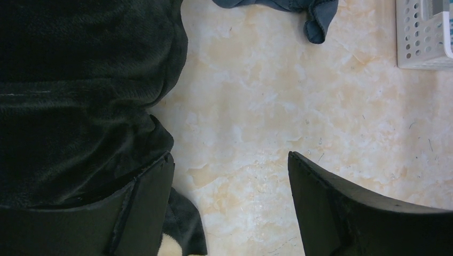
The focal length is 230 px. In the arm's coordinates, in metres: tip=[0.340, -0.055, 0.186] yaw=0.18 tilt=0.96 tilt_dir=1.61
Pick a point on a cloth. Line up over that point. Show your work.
Cloth: at (313, 26)
Going straight down, the gripper lands at: (204, 151)
Offset right in the picture ~ 0.151 m
Offset up in the picture ~ 0.179 m
Picture right, in the arm's axes = (cos(yaw), sin(yaw)) = (cos(0.18), sin(0.18)) = (0.984, 0.179)
Picture up, in the arm's axes = (-sin(yaw), cos(yaw)) = (-0.179, 0.984)
Move = offset right * picture right + offset up * picture up = 0.151 * (0.984, 0.179) + 0.179 * (-0.179, 0.984) = (0.117, 0.203) m
Goal = tip + move = (0.340, -0.055) + (0.117, 0.203) = (0.457, 0.148) m
Distance to move = sqrt(0.117**2 + 0.203**2) = 0.234 m
Lined up before moving (within 0.02 m)? 0.234 >= 0.02, so no
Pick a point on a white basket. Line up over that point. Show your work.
White basket: at (423, 38)
Going straight down, the gripper lands at: (204, 151)
Offset right in the picture ~ 0.323 m
Offset up in the picture ~ 0.171 m
Picture right, in the arm's axes = (cos(yaw), sin(yaw)) = (cos(0.18), sin(0.18)) = (0.984, 0.179)
Picture up, in the arm's axes = (-sin(yaw), cos(yaw)) = (-0.179, 0.984)
Move = offset right * picture right + offset up * picture up = 0.323 * (0.984, 0.179) + 0.171 * (-0.179, 0.984) = (0.287, 0.226) m
Goal = tip + move = (0.340, -0.055) + (0.287, 0.226) = (0.627, 0.171) m
Distance to move = sqrt(0.287**2 + 0.226**2) = 0.365 m
Lined up before moving (within 0.02 m)? 0.365 >= 0.02, so no
